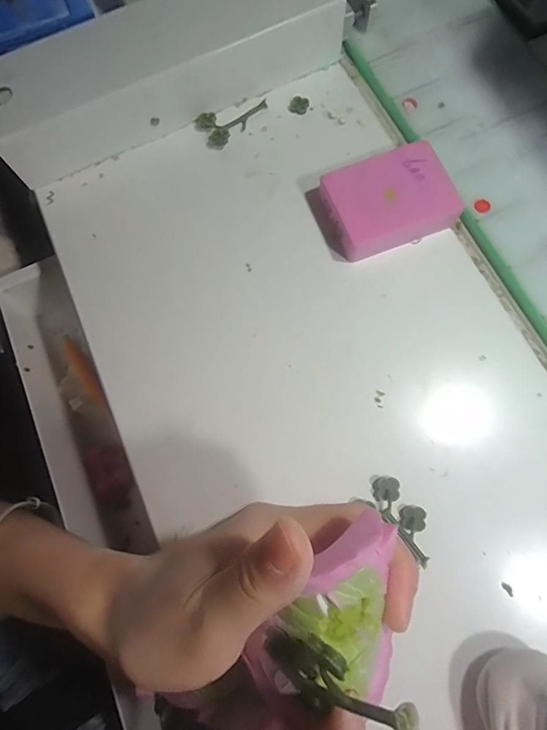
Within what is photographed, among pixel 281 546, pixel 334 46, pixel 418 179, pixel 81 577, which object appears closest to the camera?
pixel 281 546

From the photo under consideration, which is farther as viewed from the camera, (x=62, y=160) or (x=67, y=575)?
(x=62, y=160)

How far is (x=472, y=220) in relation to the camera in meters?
0.27

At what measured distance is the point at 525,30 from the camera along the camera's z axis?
1.040ft

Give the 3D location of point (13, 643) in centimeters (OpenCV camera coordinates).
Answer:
(-18.7, 20.0, 29.8)

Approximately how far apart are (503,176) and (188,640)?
1.039 feet

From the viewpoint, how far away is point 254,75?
0.30 m

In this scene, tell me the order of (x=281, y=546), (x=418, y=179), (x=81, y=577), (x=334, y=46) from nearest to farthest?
1. (x=281, y=546)
2. (x=81, y=577)
3. (x=418, y=179)
4. (x=334, y=46)

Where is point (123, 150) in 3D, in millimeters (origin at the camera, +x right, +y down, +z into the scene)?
(-110, -157, 303)

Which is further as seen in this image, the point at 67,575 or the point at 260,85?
the point at 260,85

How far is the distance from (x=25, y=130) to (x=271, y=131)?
163 millimetres

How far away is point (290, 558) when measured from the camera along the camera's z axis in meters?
0.11

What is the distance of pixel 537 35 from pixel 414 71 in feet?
0.35

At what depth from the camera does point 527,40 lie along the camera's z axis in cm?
31.4

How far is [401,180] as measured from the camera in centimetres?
26.7

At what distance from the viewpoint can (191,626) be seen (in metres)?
0.13

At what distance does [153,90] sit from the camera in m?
0.27

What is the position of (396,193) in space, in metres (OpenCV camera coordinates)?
(0.079, -0.110, 0.266)

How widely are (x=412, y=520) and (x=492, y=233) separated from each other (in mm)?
190

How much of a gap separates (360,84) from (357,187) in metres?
0.11

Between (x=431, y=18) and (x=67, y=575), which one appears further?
(x=431, y=18)

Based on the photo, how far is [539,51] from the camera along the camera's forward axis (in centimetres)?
31.2

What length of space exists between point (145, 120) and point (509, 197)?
0.834 ft
